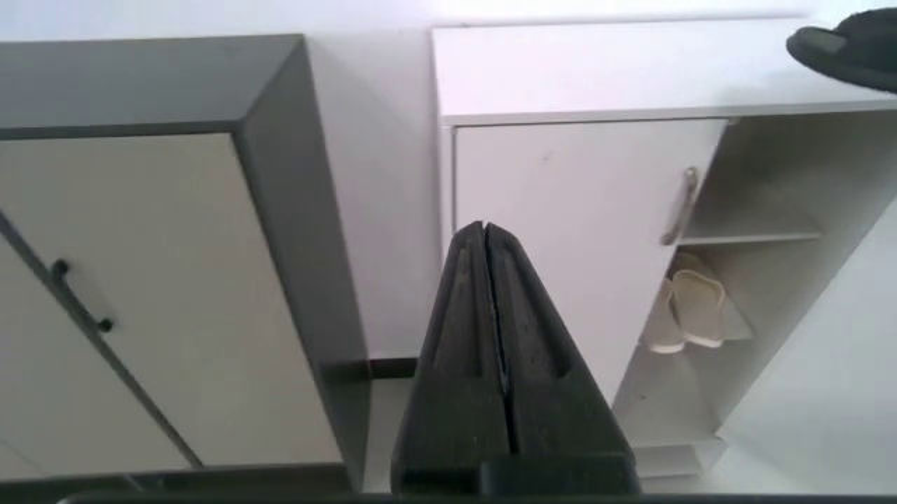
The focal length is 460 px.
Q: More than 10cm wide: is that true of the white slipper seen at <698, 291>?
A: no
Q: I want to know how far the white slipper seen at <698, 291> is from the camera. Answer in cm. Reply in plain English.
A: From where the picture was taken, the white slipper seen at <698, 291> is about 75.2cm away.
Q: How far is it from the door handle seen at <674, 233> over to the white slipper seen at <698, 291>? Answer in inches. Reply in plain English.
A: A string stretched from the door handle seen at <674, 233> to the white slipper seen at <698, 291> would measure 12.6in.
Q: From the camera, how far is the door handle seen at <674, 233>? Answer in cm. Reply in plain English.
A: The camera is separated from the door handle seen at <674, 233> by 49.5cm.
